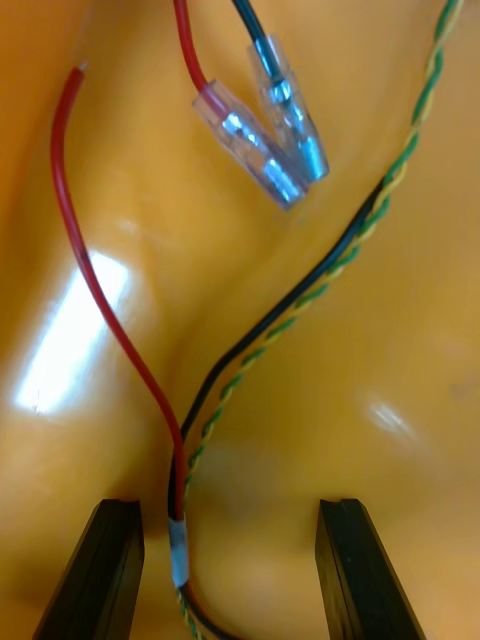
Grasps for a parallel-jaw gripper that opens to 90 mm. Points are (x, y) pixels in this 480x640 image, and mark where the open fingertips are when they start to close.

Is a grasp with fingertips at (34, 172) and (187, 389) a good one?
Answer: No

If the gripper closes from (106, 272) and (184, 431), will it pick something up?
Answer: No

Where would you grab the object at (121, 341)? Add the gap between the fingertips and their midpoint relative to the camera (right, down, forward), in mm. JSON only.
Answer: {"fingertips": [[96, 403], [232, 368]], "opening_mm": 31, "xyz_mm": [-15, 14, 83]}

